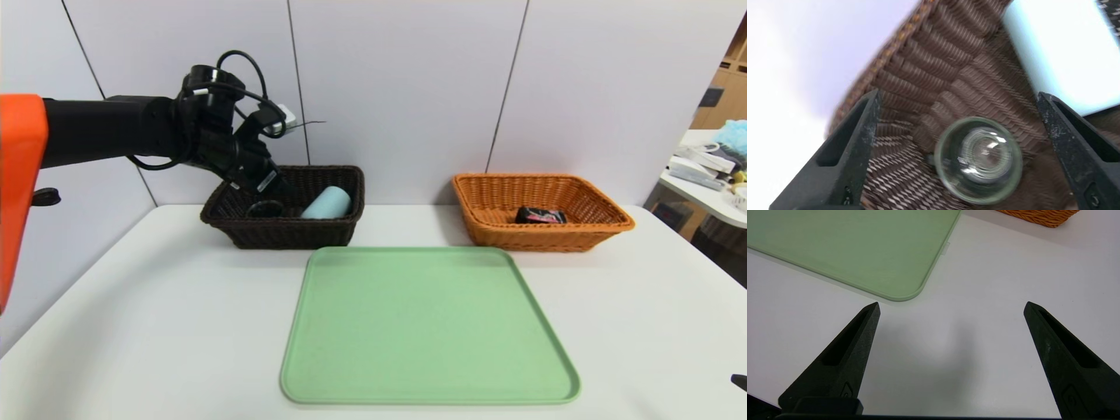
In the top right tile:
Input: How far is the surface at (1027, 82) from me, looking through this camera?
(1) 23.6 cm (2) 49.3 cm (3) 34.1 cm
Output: 1
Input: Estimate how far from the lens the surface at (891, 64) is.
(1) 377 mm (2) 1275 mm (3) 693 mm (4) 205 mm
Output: 4
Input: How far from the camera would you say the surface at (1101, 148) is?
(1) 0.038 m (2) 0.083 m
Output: 2
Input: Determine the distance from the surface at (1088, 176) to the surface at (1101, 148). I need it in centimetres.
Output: 1.4 cm
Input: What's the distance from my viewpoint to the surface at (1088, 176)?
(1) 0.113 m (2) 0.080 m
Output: 2
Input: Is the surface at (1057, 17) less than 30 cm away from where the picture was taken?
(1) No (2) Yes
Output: 2
